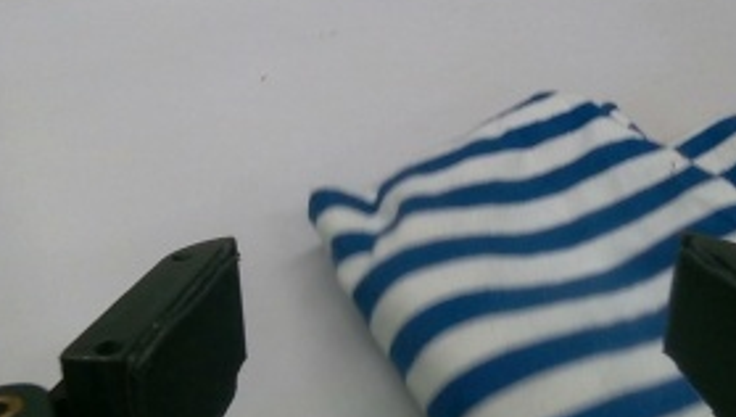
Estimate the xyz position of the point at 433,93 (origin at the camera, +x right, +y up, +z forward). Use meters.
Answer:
(0.029, 0.050, 0.254)

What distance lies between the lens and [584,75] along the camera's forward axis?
0.267 metres

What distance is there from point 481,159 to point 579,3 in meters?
0.161

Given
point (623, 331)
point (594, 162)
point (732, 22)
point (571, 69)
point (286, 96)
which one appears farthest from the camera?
point (732, 22)

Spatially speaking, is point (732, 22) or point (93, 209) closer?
point (93, 209)

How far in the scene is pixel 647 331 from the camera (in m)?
0.160

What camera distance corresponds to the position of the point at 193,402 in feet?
0.251

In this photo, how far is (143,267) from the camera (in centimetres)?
18.5

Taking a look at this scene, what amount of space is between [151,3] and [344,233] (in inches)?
7.49

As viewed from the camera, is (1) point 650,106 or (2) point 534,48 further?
(2) point 534,48

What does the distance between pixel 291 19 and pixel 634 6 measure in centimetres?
18.9

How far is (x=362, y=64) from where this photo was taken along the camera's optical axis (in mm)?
267

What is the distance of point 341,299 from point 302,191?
50mm

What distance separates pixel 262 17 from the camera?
29.4cm

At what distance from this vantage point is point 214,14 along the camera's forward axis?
0.295 m

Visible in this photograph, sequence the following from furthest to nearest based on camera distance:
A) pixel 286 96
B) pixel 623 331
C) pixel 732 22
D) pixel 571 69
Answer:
pixel 732 22 → pixel 571 69 → pixel 286 96 → pixel 623 331

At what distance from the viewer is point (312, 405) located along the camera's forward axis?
0.154 meters

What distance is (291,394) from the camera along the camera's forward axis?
0.512 feet

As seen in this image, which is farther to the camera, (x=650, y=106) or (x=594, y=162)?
(x=650, y=106)

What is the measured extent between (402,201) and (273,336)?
0.206ft

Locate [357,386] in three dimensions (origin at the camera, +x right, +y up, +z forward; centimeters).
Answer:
(-0.3, -5.0, 15.8)

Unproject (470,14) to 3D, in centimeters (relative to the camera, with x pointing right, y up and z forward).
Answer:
(5.4, 10.2, 30.4)
